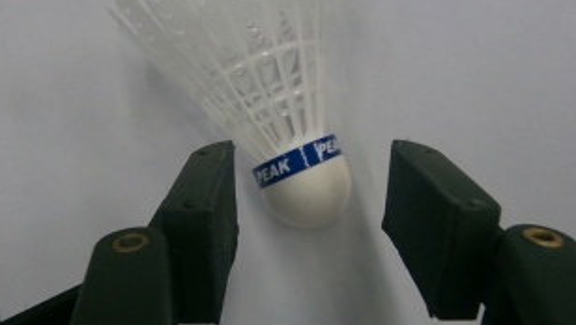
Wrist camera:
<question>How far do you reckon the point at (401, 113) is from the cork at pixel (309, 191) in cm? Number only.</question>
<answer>5.2</answer>
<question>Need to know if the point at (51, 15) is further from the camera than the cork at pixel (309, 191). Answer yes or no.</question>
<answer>yes</answer>
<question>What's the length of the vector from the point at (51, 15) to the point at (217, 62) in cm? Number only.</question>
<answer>8.9</answer>
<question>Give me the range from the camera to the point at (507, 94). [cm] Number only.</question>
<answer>14.2</answer>
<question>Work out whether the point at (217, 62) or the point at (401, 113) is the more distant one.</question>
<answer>point at (401, 113)</answer>
